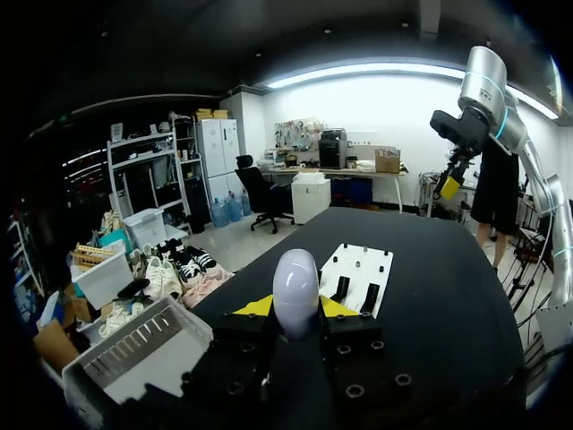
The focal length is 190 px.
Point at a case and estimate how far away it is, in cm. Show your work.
Position in the image: (295, 282)
Endpoints: (273, 295), (319, 292)
Size in pixels = sqrt((319 - 273)^2 + (295 - 292)^2) = 46 px
Actual size ≈ 2.4 cm
Distance = focal length * actual size / size in pixels = 190 * 2.4 / 46 = 9.9 cm
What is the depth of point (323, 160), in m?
2.86
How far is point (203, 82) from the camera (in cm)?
241.5
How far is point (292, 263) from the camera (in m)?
0.10
